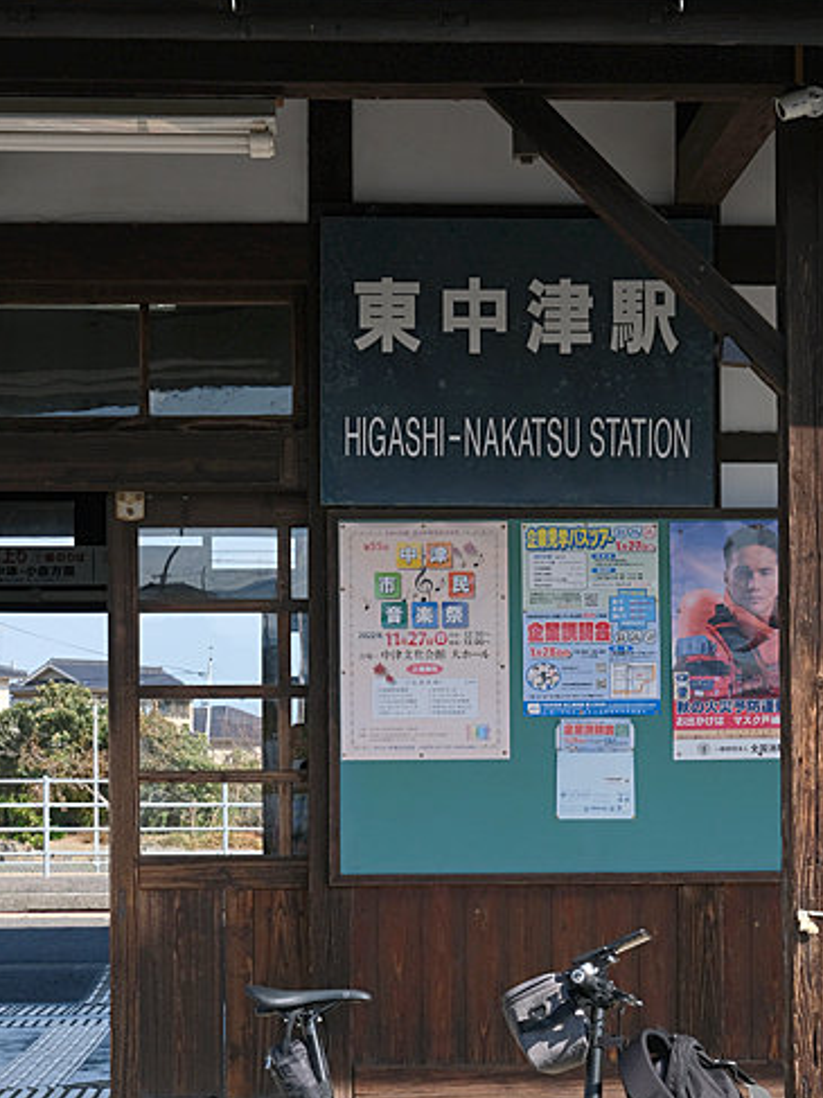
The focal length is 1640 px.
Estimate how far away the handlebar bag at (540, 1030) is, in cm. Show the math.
Edge pixels: (527, 981), (571, 1069)
True span ≈ 26.1 cm
Span in the image = √((571 - 527)² + (1069 - 981)²) = 98 px
Distance = focal length · true span / span in the image = 1640 · 26.1 / 98 = 436.8 cm
